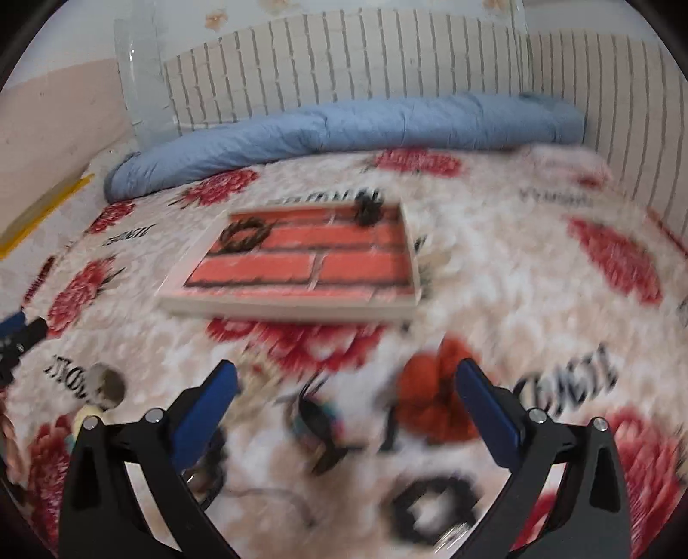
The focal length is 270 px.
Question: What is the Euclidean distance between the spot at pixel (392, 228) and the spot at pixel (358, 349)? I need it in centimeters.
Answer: My estimate is 22 cm.

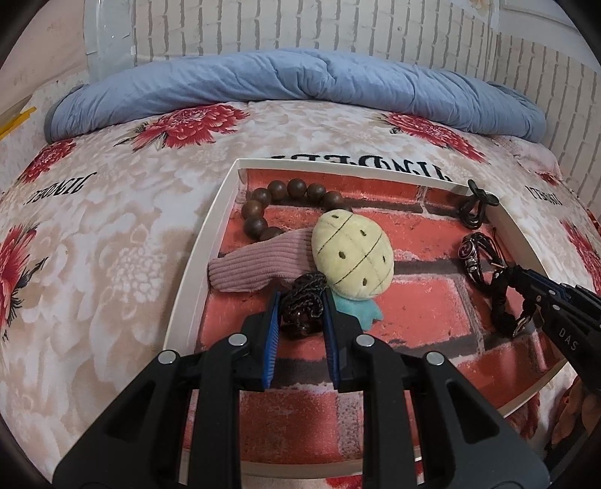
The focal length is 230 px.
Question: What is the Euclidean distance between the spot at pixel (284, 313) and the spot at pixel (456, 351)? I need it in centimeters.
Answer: My estimate is 13 cm.

